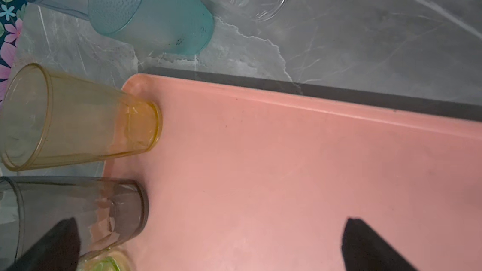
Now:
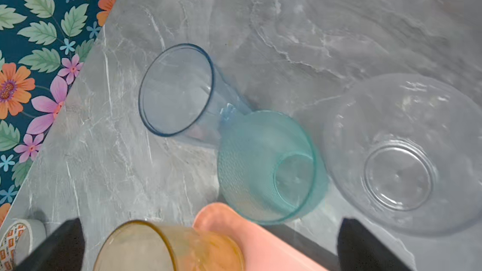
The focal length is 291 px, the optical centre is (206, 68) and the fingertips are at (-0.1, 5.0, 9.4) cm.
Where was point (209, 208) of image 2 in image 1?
[129, 83]
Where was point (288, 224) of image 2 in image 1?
[189, 68]
